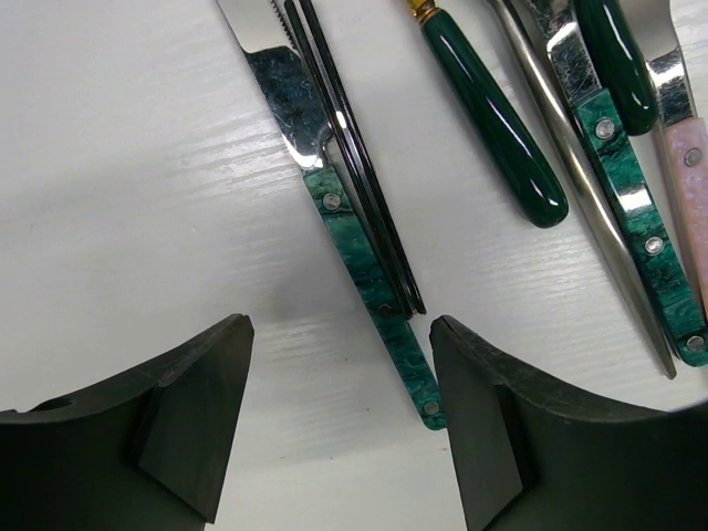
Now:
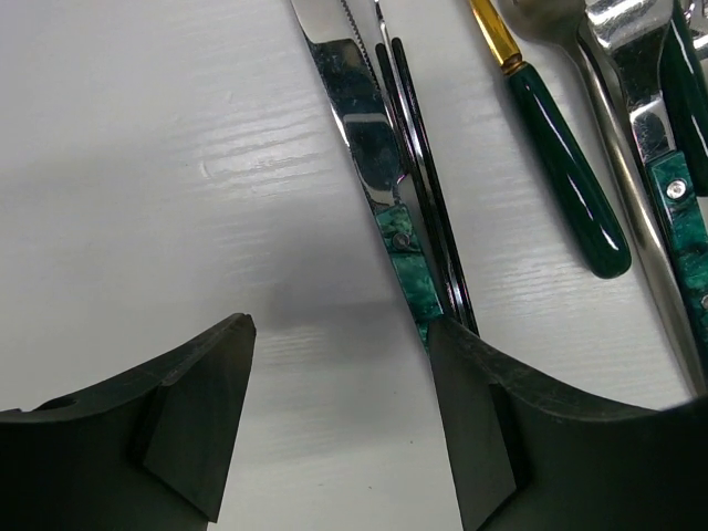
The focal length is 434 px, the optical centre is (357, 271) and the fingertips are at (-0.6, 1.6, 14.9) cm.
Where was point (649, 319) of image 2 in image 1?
[597, 267]
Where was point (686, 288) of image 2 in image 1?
[627, 232]
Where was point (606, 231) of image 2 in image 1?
[541, 180]
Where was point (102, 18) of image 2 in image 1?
out of view
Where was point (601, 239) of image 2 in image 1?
[537, 189]
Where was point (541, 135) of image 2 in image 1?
[460, 80]
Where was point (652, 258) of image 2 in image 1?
[590, 204]
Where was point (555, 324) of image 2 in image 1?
[502, 280]
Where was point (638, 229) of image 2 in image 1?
[573, 175]
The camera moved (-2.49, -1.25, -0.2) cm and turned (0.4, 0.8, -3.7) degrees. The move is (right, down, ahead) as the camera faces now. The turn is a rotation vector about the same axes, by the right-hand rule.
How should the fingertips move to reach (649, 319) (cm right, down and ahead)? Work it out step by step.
Match in image 1: (597, 267)
Lens distortion: small
Corrected for the turn = (597, 267) rotated by (-0.4, -0.8, 3.7) degrees = (589, 285)
Shift in x = 589 - 649 = -60 px
Pixels from centre = 589 - 357 = 232 px
Depth = (focal length * move right - pixels from centre * move ahead) / shift = (434 * (-2.49) - 232 * (-0.2)) / (-60) = (-1080.66 - (-46.4)) / (-60) = -1034.26 / (-60) = 17.2 cm
Right of the camera ~ 11.8 cm
Down from the camera ~ 1.9 cm
Offset = (right, down, depth) - fingertips = (11.8, 1.9, 17.2) - (-0.6, 1.6, 14.9) = (12.4, 0.3, 2.3) cm
Is that point where the fingertips would close? no
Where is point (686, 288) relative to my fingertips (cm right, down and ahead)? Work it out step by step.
Match in image 1: (627, 232)
Lens distortion: small
Corrected for the turn = (627, 232) rotated by (-0.4, -0.8, 3.7) degrees = (620, 253)
Shift in x = 620 - 686 = -66 px
Pixels from centre = 620 - 357 = 263 px
Depth = (focal length * move right - pixels from centre * move ahead) / shift = (434 * (-2.49) - 263 * (-0.2)) / (-66) = (-1080.66 - (-52.6)) / (-66) = -1028.06 / (-66) = 15.6 cm
Right of the camera ~ 12.0 cm
Down from the camera ~ 0.6 cm
Offset = (right, down, depth) - fingertips = (12.0, 0.6, 15.6) - (-0.6, 1.6, 14.9) = (12.6, -1.0, 0.7) cm
Is that point where the fingertips would close? no
